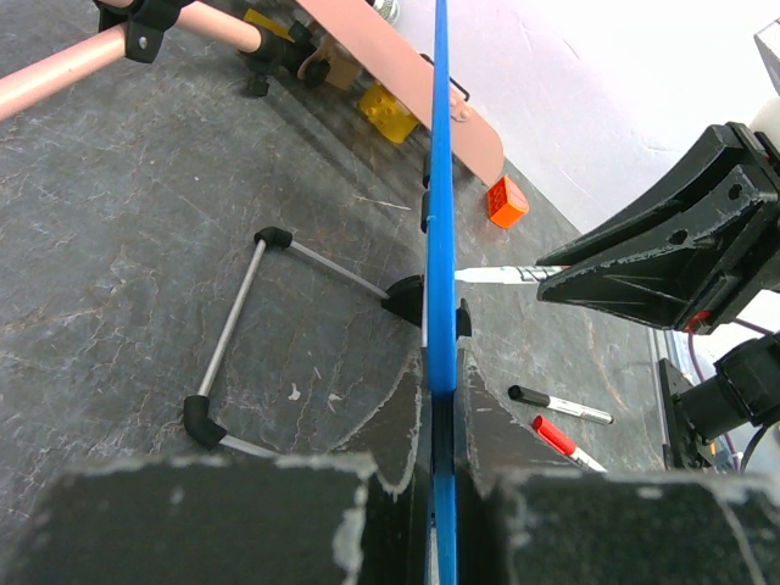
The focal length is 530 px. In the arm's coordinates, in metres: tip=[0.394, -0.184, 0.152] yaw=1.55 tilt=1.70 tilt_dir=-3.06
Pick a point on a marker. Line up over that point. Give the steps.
Marker: at (522, 395)
Where the gripper would land: (243, 541)
Gap right in the image ≈ 0.185 m
Gap up in the image ≈ 0.168 m
Image right, in the arm's axes = (cos(yaw), sin(yaw)) = (cos(1.55), sin(1.55)) = (0.021, 1.000)
Image up, in the arm's axes = (-sin(yaw), cos(yaw)) = (-1.000, 0.021)
Move = gap right × image right + gap up × image up = 0.185 × (0.021, 1.000) + 0.168 × (-1.000, 0.021) = (-0.164, 0.189) m
Target = tip + move = (0.394, -0.184) + (-0.164, 0.189) = (0.230, 0.005) m
Distance to move = √((-0.164)² + 0.189²) = 0.250 m
Lined up to begin with (within 0.02 m)? 0.250 ≥ 0.02, so no
